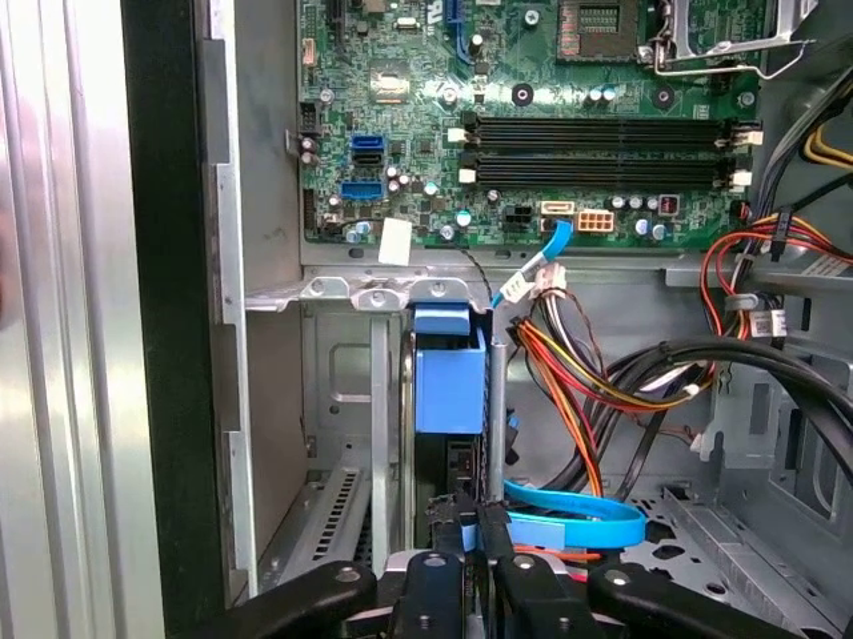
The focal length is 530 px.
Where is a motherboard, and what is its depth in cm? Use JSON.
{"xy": [477, 120], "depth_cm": 27.7}
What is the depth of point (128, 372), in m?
0.331
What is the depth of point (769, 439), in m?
0.260
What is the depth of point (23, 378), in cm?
33.3
